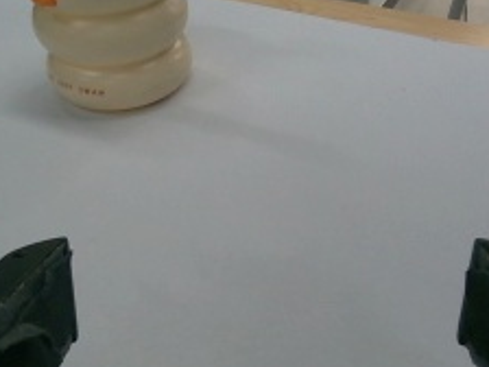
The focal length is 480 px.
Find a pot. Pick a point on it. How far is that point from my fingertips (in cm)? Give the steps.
Where the fingertips would meet: pixel (259, 269), depth ~ 11.2 cm
Pot: pixel (112, 49), depth ~ 28.4 cm
Ahead = object depth - fingertip depth = 28.4 - 11.2 = 17.2 cm
Right of the fingertips ~ -7.5 cm
Down from the fingertips ~ -12.2 cm
Straight-line distance = sqrt(ahead**2 + right**2 + down**2) = sqrt(17.2**2 + (-7.5)**2 + (-12.2)**2) = 22.4 cm
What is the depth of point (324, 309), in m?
0.213
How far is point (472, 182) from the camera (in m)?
0.263
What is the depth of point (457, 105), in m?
0.314
